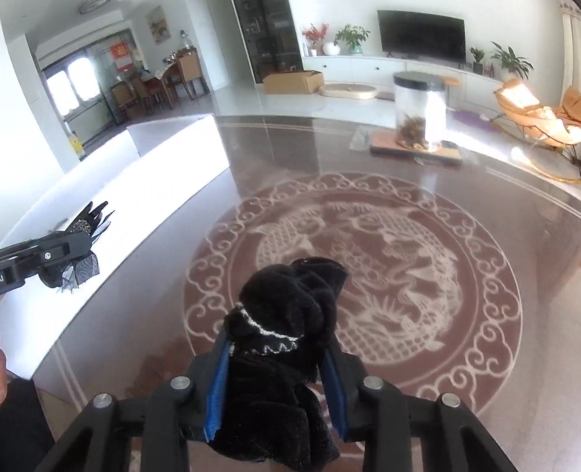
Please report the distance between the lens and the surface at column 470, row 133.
1.55 meters.
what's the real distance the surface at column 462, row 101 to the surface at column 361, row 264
2.64 meters.
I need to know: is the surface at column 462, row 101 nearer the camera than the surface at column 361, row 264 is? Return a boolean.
False
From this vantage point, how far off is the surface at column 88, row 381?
0.19 meters.
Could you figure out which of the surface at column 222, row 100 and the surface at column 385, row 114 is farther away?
The surface at column 222, row 100.
